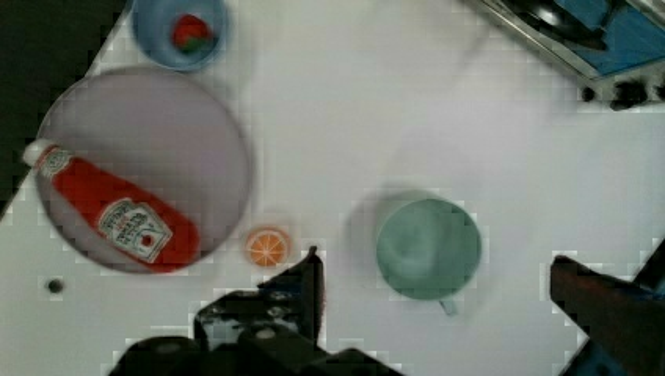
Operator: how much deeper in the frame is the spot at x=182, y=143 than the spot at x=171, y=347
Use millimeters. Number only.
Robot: 419
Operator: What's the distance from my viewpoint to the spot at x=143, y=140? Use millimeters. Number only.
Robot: 513
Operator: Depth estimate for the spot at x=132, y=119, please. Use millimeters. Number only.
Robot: 514
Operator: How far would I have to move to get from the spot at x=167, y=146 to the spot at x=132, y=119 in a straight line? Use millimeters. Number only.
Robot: 46
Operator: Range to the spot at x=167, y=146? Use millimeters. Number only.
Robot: 514
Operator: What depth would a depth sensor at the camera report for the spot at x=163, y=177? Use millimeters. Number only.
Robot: 513
